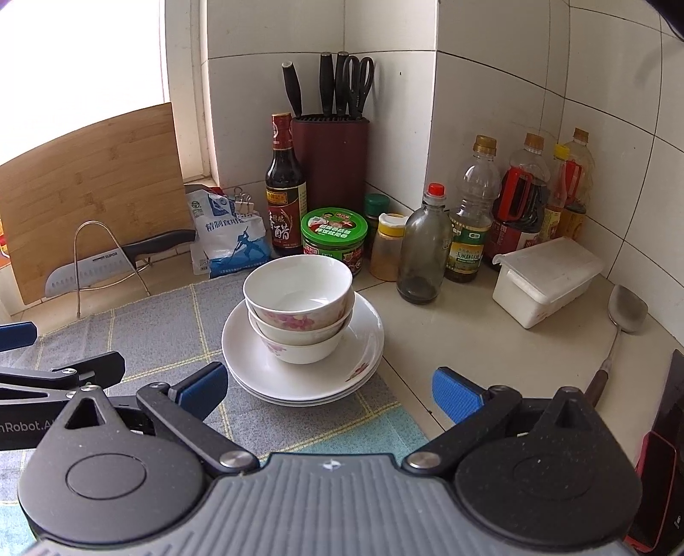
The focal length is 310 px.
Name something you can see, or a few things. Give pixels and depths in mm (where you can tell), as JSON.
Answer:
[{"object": "salt bag", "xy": [231, 231], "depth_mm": 502}, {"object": "green-lidded jar", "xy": [334, 240], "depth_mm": 453}, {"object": "knife block", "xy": [331, 163], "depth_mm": 496}, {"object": "ladle", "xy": [620, 329]}, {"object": "white lidded box", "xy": [543, 278], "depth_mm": 386}, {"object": "bowls", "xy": [299, 308]}]

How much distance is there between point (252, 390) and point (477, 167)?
415 millimetres

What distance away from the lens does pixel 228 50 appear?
39.6 cm

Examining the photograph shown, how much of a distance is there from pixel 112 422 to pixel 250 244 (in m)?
0.47

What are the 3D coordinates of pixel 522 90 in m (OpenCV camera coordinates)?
(0.339, -0.360, 0.400)

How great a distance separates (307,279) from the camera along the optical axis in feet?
1.16

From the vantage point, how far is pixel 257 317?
29.0 cm

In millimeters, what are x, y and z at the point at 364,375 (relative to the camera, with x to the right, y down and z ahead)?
(32, 80, 304)

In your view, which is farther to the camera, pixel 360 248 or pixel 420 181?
pixel 360 248

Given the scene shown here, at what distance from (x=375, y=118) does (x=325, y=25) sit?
0.22 meters

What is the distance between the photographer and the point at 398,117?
1.403 ft

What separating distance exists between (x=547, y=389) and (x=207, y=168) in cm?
71.8

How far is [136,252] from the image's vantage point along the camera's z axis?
443mm

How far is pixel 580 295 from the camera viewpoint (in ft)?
1.57

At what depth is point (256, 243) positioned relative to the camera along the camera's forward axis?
20.17 inches

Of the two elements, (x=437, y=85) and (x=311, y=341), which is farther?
(x=437, y=85)

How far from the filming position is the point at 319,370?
0.34 metres
